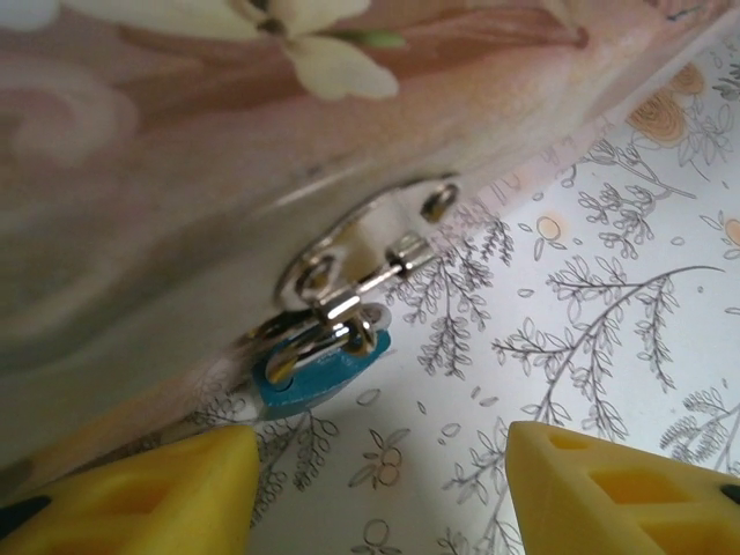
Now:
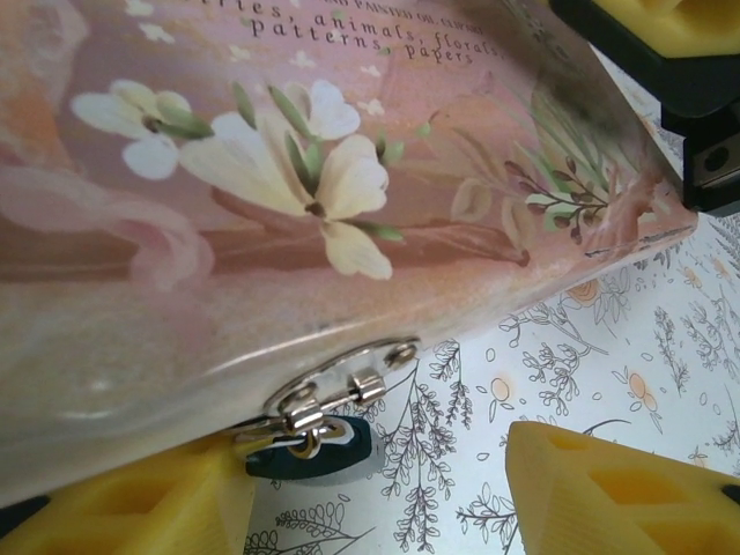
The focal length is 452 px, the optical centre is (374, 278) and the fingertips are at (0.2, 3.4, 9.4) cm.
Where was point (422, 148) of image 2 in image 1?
out of view
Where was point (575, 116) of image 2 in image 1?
out of view
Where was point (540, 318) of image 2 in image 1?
[603, 158]
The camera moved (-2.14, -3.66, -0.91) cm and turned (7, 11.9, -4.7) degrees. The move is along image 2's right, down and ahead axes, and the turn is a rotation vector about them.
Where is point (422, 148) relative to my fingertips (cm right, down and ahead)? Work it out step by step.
Same point in image 1: out of view, so can't triangulate
Estimated depth ~ 7.7 cm
Right of the camera = (x - centre x) * depth / focal length = (422 - 374) * 7.7 / 452 = 0.8 cm
Down from the camera = (y - centre y) * depth / focal length = (148 - 278) * 7.7 / 452 = -2.2 cm
Offset = (right, down, depth) - fingertips = (0.8, -2.2, 7.7) - (0.2, 3.4, 9.4) = (0.6, -5.6, -1.7) cm
Between the fingers? no
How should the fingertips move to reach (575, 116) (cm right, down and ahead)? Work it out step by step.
Same point in image 1: out of view, so can't triangulate
Estimated depth ~ 10.7 cm
Right of the camera = (x - centre x) * depth / focal length = (575 - 374) * 10.7 / 452 = 4.8 cm
Down from the camera = (y - centre y) * depth / focal length = (116 - 278) * 10.7 / 452 = -3.8 cm
Offset = (right, down, depth) - fingertips = (4.8, -3.8, 10.7) - (0.2, 3.4, 9.4) = (4.6, -7.2, 1.3) cm
Between the fingers? no
